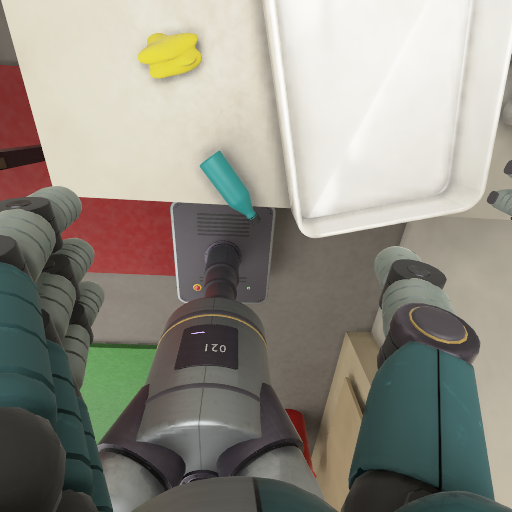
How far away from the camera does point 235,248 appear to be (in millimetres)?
1465

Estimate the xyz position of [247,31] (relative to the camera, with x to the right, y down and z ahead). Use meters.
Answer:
(-0.019, -0.489, 0.591)

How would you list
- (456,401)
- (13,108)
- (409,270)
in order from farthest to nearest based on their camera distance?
(13,108)
(409,270)
(456,401)

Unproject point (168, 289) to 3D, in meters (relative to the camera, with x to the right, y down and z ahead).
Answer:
(-0.621, 0.238, 1.924)

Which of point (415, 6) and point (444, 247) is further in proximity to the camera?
point (444, 247)

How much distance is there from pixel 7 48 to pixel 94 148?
120.9 centimetres

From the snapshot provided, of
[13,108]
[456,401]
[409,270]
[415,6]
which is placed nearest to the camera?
[456,401]

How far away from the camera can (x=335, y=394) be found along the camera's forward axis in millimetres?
2294

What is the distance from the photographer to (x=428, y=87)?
2.063ft

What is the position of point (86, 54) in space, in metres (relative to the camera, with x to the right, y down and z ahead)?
(-0.378, -0.449, 0.604)

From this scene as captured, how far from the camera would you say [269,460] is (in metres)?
0.514

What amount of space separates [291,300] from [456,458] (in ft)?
6.367

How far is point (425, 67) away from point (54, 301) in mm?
812

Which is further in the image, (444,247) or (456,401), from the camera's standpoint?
(444,247)

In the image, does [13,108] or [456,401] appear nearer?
[456,401]

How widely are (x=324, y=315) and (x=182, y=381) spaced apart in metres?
1.623

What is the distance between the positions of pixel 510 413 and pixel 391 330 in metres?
1.372

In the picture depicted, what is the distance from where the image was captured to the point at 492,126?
569 millimetres

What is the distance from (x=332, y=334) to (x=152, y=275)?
1.431m

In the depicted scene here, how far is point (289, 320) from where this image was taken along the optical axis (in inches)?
81.52

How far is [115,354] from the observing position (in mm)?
2124

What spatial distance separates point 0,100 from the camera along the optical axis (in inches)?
53.96

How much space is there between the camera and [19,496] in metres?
0.043
